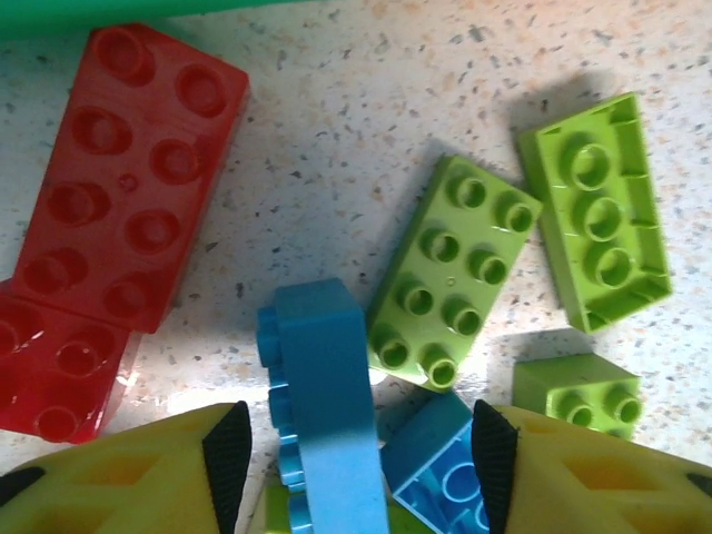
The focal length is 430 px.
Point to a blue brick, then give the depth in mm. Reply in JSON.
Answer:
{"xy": [322, 378], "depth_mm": 97}

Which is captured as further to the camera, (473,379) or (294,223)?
(473,379)

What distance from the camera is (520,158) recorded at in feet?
0.42

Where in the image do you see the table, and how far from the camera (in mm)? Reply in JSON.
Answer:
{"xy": [334, 101], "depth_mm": 116}

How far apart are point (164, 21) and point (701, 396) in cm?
21.7

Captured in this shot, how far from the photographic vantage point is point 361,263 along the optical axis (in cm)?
12.6

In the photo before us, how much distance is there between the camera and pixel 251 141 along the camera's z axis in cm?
11.4

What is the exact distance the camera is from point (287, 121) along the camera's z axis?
0.12m

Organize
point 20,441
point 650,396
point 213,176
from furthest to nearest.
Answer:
point 650,396
point 20,441
point 213,176

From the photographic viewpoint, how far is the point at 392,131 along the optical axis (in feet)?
0.40

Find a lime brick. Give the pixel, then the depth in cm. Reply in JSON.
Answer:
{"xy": [451, 272], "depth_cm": 12.2}

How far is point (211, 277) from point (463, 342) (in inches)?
2.91

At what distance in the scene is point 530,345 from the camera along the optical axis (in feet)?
0.47

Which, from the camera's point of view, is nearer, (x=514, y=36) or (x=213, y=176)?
(x=213, y=176)

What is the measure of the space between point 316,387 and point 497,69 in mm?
100

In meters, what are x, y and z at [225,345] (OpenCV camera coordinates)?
(-0.037, 0.023, 0.124)

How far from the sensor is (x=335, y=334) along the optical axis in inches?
3.80

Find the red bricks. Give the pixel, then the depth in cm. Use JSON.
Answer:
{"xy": [128, 178], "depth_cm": 9.2}

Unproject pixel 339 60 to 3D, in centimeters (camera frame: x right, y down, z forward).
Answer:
(-0.4, -5.4, 11.4)

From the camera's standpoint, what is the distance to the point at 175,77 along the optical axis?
0.09 m

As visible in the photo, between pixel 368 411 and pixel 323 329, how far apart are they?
0.074 ft
